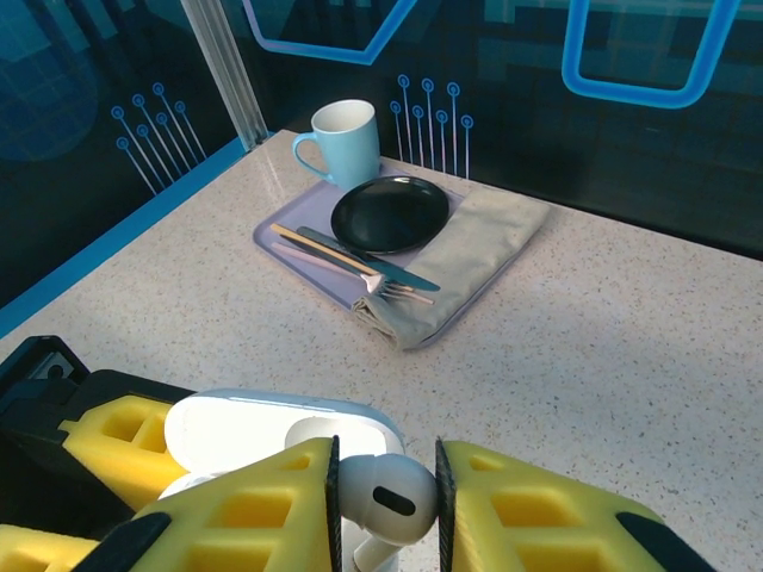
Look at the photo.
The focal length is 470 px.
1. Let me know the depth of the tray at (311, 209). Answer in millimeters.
The depth is 650 millimeters.
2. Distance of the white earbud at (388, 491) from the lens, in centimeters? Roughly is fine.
8 centimeters.
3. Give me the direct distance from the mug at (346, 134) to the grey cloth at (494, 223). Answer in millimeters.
About 213 millimeters.
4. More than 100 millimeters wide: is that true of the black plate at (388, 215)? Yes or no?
Yes.
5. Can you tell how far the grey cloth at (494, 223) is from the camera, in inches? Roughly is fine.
I'd say 21 inches.
